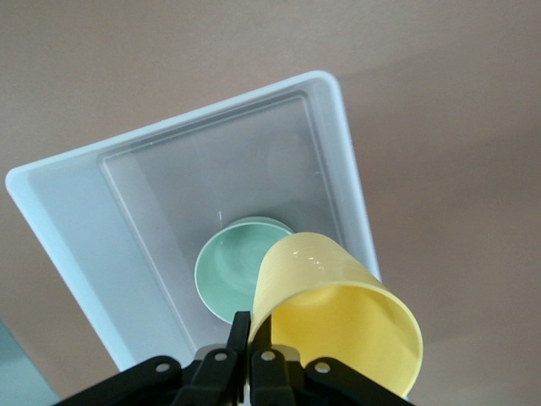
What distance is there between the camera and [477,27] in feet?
0.936

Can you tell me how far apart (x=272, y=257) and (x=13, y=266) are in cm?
33.6

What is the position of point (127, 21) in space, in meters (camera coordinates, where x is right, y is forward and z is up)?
(-0.128, 0.284, 0.162)

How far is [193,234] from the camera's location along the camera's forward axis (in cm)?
35.6

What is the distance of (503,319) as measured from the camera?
39.9 centimetres

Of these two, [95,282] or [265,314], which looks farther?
[95,282]

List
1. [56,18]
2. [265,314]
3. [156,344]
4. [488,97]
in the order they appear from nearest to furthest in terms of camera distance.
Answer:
[265,314], [56,18], [488,97], [156,344]

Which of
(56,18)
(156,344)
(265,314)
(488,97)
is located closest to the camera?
(265,314)

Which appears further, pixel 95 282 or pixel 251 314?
pixel 95 282

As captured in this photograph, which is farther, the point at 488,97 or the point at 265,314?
the point at 488,97

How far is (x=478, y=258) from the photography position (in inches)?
14.53

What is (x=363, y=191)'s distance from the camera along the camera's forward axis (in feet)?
1.113

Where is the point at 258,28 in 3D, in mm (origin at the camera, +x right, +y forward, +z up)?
(-13, 286, 157)

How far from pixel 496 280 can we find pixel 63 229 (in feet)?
1.490

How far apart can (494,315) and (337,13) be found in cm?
38.8

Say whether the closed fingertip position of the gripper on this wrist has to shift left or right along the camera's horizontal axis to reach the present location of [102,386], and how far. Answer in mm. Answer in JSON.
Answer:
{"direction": "left", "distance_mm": 42}

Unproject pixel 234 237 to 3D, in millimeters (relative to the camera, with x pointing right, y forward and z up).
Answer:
(-41, 350, -33)

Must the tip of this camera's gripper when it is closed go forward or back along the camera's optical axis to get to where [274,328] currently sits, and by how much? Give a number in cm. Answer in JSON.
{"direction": "forward", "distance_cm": 4.0}

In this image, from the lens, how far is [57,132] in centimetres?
31.8

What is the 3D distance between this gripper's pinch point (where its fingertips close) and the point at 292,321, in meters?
0.060

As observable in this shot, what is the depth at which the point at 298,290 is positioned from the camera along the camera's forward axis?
0.458 feet

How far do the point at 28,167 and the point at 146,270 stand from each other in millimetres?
154

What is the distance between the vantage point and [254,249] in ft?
1.160

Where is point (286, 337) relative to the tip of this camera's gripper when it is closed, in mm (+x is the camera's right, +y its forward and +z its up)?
(19, 39, -19)

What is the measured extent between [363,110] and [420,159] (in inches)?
3.06

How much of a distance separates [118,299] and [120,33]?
24.4 cm

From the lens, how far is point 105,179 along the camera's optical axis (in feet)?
1.083
